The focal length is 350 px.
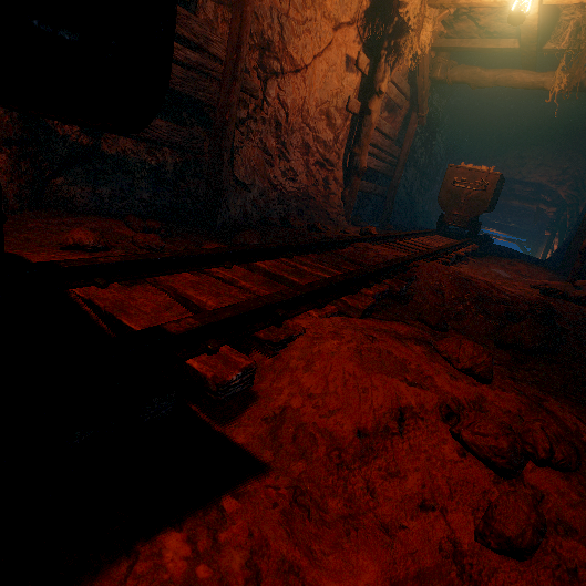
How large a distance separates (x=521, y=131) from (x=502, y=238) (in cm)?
1126

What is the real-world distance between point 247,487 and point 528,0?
24.7 ft

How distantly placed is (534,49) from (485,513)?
8726 millimetres

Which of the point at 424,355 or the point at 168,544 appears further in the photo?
the point at 424,355

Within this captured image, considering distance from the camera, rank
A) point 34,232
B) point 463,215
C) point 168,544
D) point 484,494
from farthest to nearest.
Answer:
point 463,215, point 34,232, point 484,494, point 168,544

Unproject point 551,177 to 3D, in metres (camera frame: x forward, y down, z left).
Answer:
(13.50, -4.46, -10.01)

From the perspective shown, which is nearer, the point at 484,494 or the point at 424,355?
the point at 484,494

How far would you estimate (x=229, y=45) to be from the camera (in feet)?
12.5

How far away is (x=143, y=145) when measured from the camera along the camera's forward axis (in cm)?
405

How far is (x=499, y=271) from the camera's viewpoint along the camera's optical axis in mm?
5748

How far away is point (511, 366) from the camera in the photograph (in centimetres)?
217

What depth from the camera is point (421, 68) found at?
7609 mm

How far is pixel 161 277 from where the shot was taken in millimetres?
1888

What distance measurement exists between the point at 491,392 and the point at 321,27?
6.21 meters

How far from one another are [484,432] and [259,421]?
0.77 m

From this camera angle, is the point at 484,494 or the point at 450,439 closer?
the point at 484,494

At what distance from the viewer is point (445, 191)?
7313mm

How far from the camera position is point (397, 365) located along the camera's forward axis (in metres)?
1.54

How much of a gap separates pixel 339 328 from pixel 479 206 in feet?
21.7

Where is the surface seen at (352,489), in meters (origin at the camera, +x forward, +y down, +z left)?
(1.05, 0.58, -0.18)

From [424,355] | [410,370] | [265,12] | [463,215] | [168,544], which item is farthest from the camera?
[463,215]

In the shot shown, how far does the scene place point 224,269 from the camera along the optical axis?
7.35 feet

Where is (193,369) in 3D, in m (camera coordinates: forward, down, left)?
(1.21, 0.26, 0.34)
